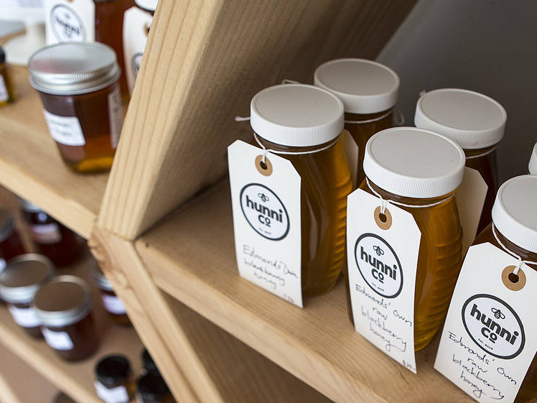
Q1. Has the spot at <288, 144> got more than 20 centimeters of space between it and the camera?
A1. yes

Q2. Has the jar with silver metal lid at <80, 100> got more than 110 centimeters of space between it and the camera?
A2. no

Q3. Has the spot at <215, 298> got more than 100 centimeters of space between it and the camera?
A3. no

